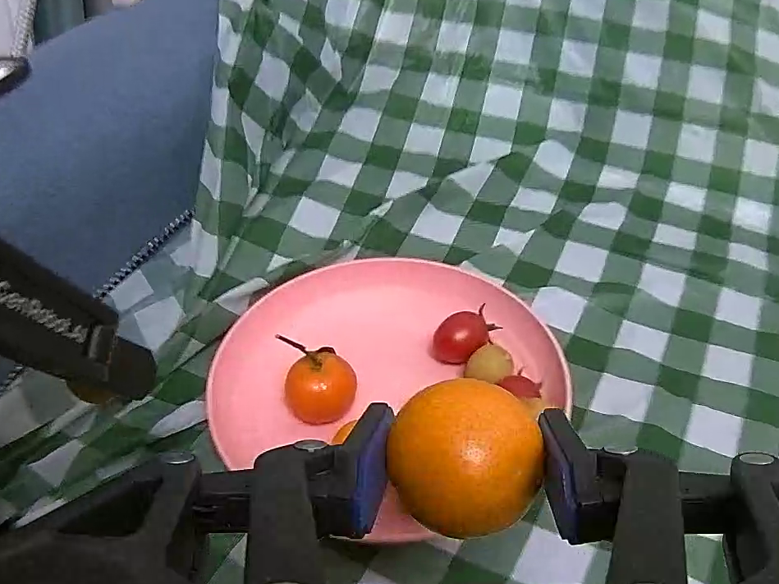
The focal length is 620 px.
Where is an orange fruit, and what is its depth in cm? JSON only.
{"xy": [462, 443], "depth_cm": 11.6}
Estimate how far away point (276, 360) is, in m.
0.347
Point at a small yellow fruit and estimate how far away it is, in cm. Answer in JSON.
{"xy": [489, 362], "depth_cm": 34.2}
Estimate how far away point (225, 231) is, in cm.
39.4
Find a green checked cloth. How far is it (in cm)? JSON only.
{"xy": [758, 69], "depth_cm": 50.0}
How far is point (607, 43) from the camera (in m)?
0.540
